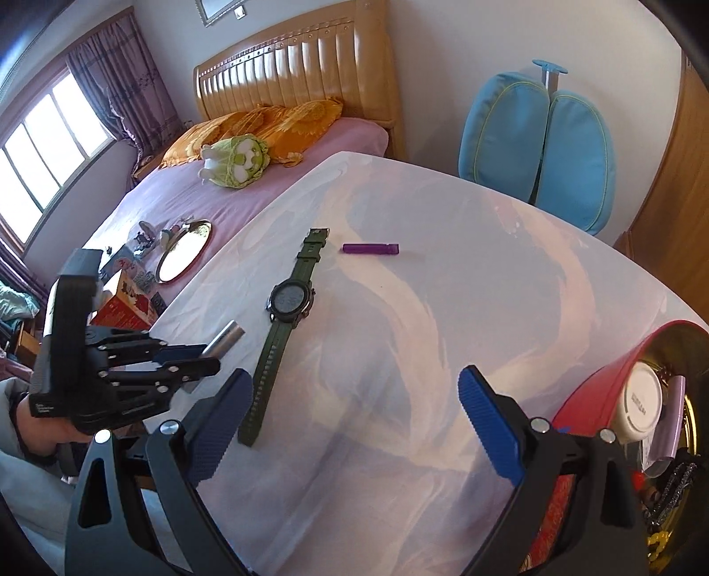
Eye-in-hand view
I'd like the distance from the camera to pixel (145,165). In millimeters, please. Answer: 1829
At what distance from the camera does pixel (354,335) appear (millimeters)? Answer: 234
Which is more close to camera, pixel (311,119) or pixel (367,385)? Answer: pixel (367,385)
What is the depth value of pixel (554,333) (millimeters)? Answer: 195
